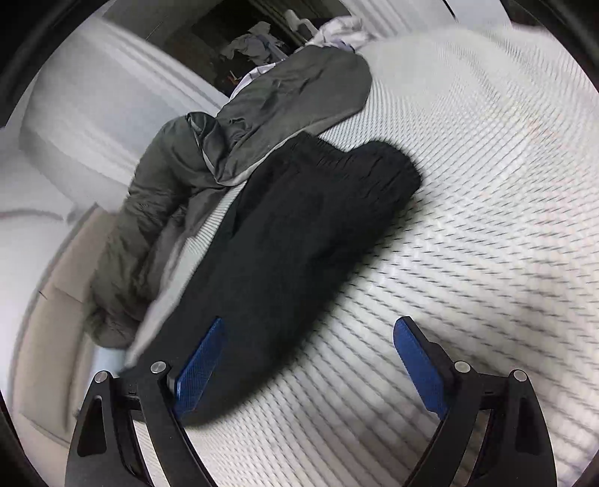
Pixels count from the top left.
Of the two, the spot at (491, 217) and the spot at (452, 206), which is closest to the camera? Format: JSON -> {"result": "spot at (491, 217)"}
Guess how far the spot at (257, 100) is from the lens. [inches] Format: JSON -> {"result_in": 27.1}
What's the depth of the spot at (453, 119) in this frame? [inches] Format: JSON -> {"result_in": 7.0}
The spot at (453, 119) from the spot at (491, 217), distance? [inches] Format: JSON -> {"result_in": 5.5}
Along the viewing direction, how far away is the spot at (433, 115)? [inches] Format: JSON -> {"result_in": 8.0}
